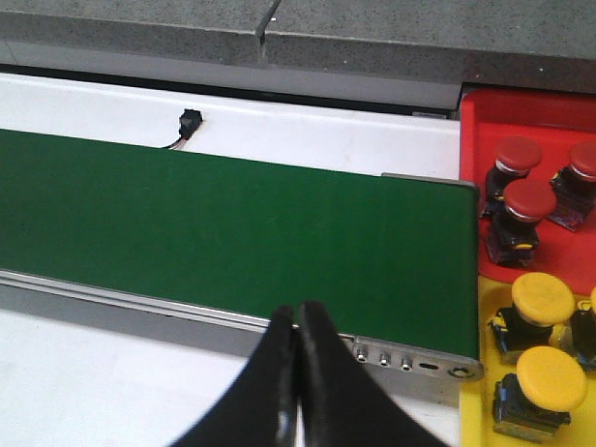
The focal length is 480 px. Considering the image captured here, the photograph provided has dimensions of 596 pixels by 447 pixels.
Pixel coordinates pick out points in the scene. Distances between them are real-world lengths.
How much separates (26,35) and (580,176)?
2.090ft

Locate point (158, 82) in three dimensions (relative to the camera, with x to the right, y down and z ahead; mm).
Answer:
(-183, -184, 620)

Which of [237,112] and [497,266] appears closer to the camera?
[497,266]

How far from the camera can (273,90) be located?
58.6 centimetres

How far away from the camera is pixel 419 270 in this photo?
1.121 feet

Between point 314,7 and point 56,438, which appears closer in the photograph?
point 56,438

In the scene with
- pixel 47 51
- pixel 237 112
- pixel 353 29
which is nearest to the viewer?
pixel 353 29

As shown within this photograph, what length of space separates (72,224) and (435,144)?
37.3cm

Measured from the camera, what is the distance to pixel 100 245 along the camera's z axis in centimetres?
37.1

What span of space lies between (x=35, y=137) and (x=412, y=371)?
39.9 centimetres

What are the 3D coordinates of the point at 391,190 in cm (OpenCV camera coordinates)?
(7.7, -2.7, 39.1)

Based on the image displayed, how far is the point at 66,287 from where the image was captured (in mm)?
354

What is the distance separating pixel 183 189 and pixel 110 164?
7.8 centimetres

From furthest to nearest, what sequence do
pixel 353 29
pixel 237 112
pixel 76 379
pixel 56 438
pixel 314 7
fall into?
pixel 237 112
pixel 314 7
pixel 353 29
pixel 76 379
pixel 56 438

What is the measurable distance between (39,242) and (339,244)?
23.5 centimetres

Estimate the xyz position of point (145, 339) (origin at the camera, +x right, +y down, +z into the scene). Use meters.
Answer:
(-0.125, 0.095, 0.396)

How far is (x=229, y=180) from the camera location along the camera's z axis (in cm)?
40.8

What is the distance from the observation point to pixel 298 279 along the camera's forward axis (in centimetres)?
34.2

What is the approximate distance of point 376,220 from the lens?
373 mm

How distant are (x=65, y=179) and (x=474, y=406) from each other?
372 mm

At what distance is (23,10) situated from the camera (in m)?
0.570

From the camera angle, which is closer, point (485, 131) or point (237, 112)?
point (485, 131)

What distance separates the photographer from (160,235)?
0.374 m
